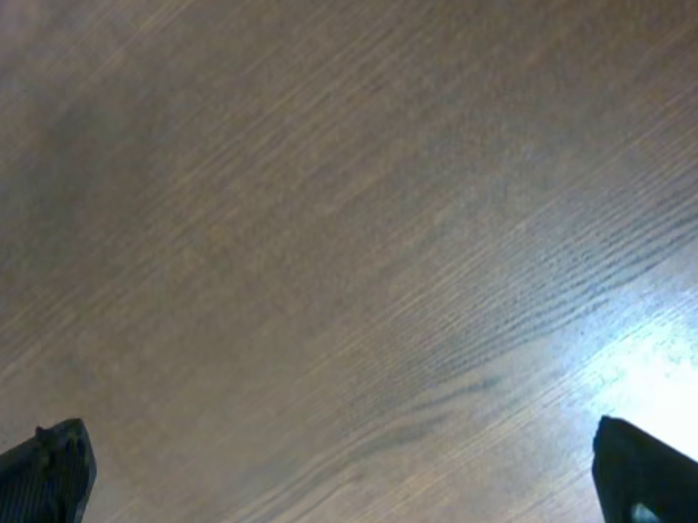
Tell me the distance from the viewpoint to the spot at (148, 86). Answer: 11.0 in
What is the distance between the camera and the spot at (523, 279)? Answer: 11.0 in
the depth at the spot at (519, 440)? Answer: 11.3 in
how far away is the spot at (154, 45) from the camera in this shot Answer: 10.9 in
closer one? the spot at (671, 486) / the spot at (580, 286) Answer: The spot at (671, 486)
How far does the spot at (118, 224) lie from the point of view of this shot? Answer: 11.2 in
